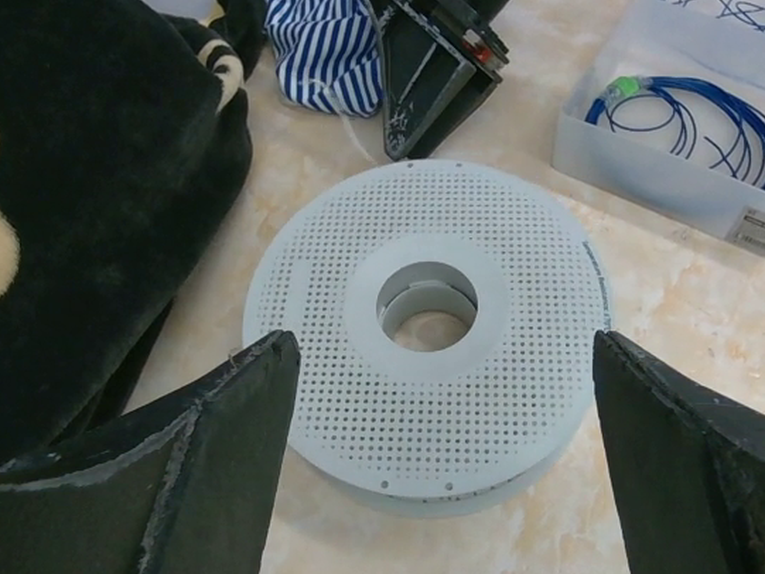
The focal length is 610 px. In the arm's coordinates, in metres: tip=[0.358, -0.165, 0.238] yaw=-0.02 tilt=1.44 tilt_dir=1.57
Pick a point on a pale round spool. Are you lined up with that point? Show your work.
Pale round spool: pixel (436, 430)
Spot straight below the gripper: (490, 494)
Offset right in the picture ≈ -0.025 m
Offset up in the picture ≈ 0.030 m
Picture right, in the arm's axes = (cos(yaw), sin(yaw)) = (cos(-0.02), sin(-0.02)) = (1.000, -0.020)
Picture up, in the arm's axes = (-sin(yaw), cos(yaw)) = (0.020, 1.000)
Move = offset right * picture right + offset up * picture up = -0.025 * (1.000, -0.020) + 0.030 * (0.020, 1.000) = (-0.024, 0.030) m
Goal = tip + move = (0.358, -0.165) + (-0.024, 0.030) = (0.334, -0.135) m
Distance to move = sqrt((-0.024)^2 + 0.030^2) = 0.038 m
Lined up (within 0.02 m)? 0.038 >= 0.02, so no
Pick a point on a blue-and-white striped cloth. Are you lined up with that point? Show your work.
Blue-and-white striped cloth: pixel (320, 20)
Spot straight below the gripper: (490, 494)
Offset right in the picture ≈ -0.132 m
Offset up in the picture ≈ 0.388 m
Picture right, in the arm's axes = (cos(yaw), sin(yaw)) = (cos(-0.02), sin(-0.02)) = (1.000, -0.020)
Picture up, in the arm's axes = (-sin(yaw), cos(yaw)) = (0.020, 1.000)
Move = offset right * picture right + offset up * picture up = -0.132 * (1.000, -0.020) + 0.388 * (0.020, 1.000) = (-0.124, 0.391) m
Goal = tip + move = (0.358, -0.165) + (-0.124, 0.391) = (0.234, 0.226) m
Distance to move = sqrt((-0.124)^2 + 0.391^2) = 0.410 m
Lined up (within 0.02 m)? 0.410 >= 0.02, so no
